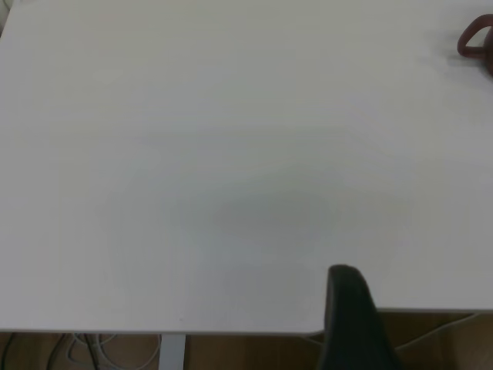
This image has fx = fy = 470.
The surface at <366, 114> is 0.0 inches above the table.
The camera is 18.3 inches above the table.
